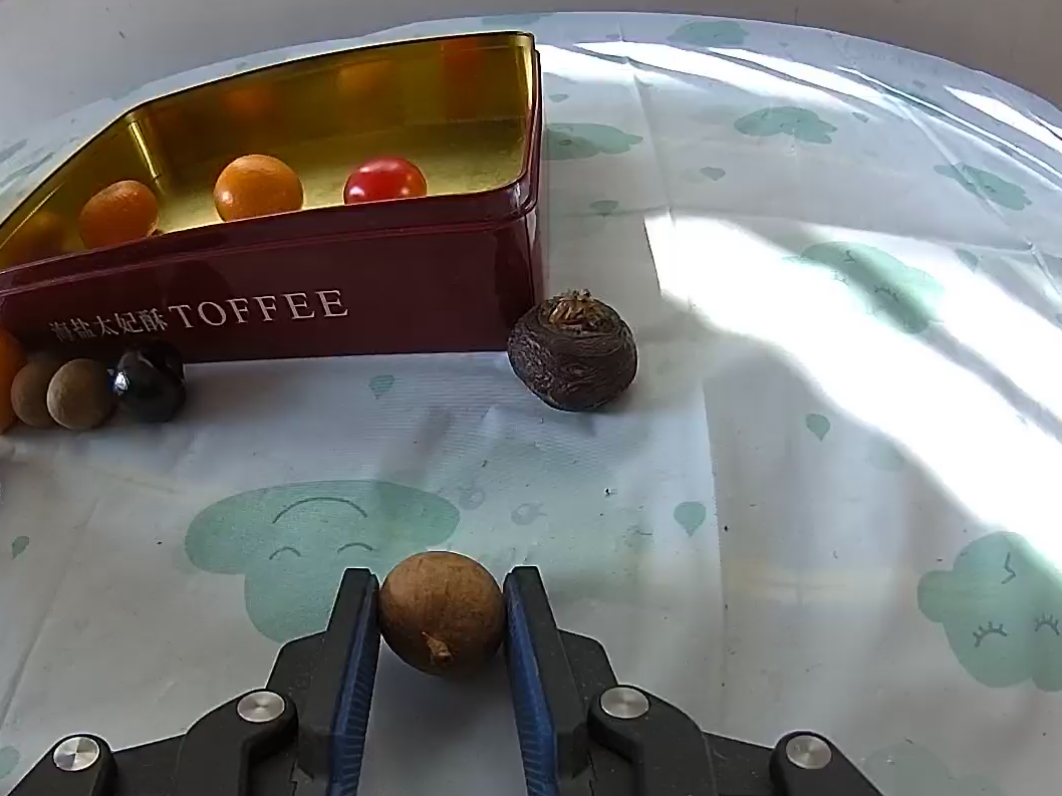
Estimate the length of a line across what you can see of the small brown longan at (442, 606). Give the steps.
Physical size ≈ 2.3 cm
Opposite edges: (442, 551), (442, 675)
Size in pixels = 675 - 551 = 124 px
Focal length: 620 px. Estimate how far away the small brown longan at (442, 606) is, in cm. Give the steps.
Distance = focal length * physical size / size in pixels = 620 * 2.3 / 124 = 11.5 cm
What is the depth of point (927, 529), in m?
0.12
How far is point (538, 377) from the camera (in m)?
0.15
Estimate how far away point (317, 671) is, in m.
0.09
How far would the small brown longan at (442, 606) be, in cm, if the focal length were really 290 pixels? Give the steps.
Distance = focal length * physical size / size in pixels = 290 * 2.3 / 124 = 5.4 cm
